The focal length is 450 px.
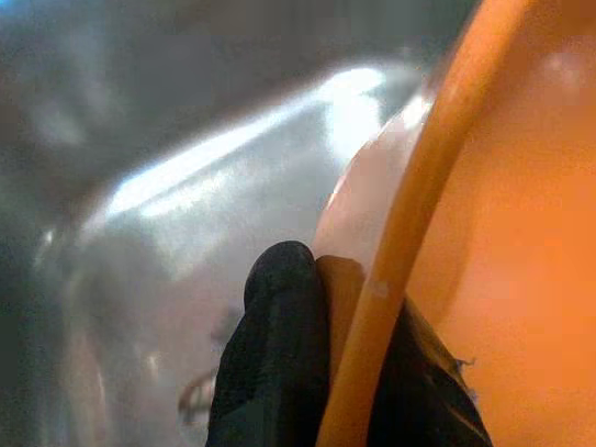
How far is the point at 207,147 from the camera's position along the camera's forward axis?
31.4cm

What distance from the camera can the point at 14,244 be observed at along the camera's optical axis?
25.3 cm

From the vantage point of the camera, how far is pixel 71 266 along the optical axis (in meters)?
0.281

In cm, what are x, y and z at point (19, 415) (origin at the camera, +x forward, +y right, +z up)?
(21.1, -13.8, -9.5)

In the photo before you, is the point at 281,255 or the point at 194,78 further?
the point at 194,78

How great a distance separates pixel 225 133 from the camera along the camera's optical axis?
31.4cm

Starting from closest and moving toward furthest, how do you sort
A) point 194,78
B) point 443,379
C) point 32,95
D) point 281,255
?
point 443,379, point 281,255, point 32,95, point 194,78

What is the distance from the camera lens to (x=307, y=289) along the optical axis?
7.3 centimetres

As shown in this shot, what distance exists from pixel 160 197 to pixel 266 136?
87 millimetres

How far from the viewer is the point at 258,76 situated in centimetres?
29.9

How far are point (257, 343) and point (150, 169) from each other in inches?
10.35

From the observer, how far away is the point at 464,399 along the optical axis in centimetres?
6.3

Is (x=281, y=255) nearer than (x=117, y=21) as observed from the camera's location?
Yes

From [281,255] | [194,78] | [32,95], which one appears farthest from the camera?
[194,78]

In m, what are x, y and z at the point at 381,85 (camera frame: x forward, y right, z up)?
(0.322, 0.060, 0.100)

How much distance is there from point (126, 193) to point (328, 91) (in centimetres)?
16.0

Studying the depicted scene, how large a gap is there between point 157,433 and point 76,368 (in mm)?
61

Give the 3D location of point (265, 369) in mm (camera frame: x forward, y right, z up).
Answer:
(60, -5, -20)

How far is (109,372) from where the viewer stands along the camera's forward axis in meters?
0.255

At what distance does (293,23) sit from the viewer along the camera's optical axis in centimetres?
28.3

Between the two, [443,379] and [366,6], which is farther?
[366,6]

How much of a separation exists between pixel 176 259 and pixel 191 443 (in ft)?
0.378

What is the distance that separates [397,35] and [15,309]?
29.0 centimetres
